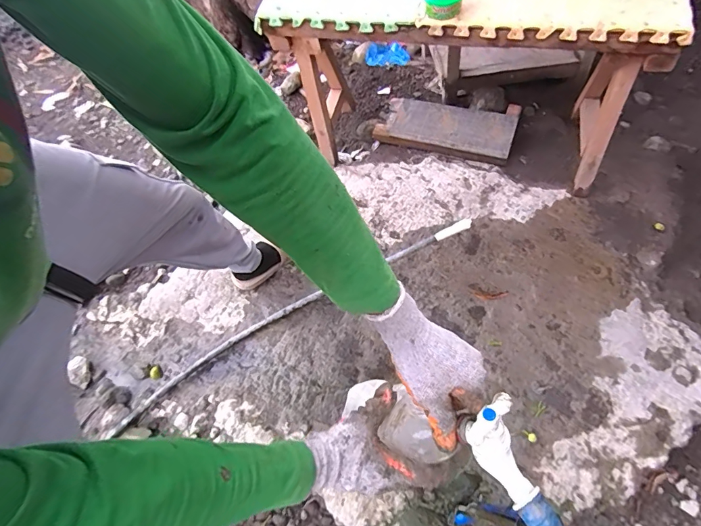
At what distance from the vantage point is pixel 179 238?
0.796 m

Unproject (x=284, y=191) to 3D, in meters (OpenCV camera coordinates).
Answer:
(-0.052, -0.058, 0.330)

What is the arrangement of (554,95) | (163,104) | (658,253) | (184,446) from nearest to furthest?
1. (163,104)
2. (184,446)
3. (658,253)
4. (554,95)

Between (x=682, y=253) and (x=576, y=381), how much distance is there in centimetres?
47.4

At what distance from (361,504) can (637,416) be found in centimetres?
61.6

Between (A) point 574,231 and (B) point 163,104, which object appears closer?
(B) point 163,104

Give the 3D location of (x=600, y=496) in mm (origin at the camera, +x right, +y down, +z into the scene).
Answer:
(501, 466, 792)

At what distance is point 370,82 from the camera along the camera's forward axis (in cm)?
156.5

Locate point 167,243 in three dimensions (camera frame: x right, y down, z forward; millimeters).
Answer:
(-338, -39, 775)

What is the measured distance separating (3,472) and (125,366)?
1045 mm

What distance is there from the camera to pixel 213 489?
38.0 centimetres

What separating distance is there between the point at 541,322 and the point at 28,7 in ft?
3.445

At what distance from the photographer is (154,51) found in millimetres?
245

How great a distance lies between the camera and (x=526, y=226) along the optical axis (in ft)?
3.660

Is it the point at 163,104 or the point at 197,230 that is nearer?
the point at 163,104

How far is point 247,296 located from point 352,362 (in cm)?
37.5

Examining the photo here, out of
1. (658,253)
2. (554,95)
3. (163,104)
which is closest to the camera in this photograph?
(163,104)

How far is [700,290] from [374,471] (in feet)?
3.315

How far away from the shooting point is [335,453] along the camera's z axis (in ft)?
1.505

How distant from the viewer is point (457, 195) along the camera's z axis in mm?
1196

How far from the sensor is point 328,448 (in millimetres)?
461

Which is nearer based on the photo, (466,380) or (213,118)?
(213,118)

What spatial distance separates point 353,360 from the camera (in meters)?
1.070
